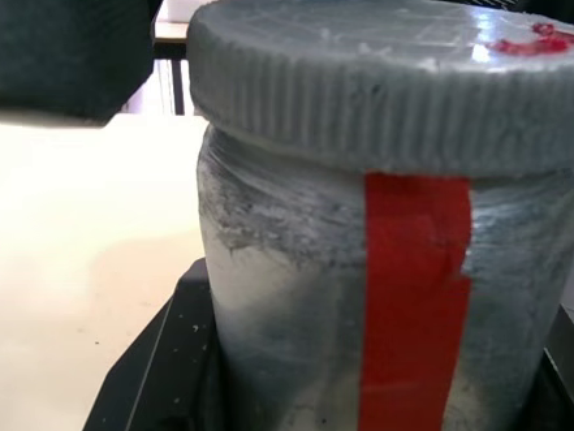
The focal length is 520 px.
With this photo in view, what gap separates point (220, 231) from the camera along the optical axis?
0.193ft

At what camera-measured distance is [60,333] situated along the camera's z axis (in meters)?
0.271

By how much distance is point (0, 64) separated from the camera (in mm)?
49

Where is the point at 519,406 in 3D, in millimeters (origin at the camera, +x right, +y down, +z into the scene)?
(29, 24, 61)

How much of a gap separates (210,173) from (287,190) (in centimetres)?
1.1

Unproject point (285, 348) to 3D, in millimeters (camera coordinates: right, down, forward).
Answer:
(0, 15, 57)

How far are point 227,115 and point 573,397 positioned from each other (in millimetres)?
50

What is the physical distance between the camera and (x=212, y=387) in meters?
0.063

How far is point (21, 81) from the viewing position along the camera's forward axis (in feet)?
0.169

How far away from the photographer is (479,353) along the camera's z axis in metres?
0.055

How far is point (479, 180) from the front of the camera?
2.03 inches

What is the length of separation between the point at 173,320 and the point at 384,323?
2.9 cm

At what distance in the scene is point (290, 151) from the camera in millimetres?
52

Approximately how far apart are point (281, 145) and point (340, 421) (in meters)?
0.032

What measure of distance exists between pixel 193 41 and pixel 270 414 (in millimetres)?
45

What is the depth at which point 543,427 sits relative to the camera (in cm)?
5.9

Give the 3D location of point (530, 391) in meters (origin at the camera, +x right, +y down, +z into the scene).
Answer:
(0.030, 0.022, 0.061)
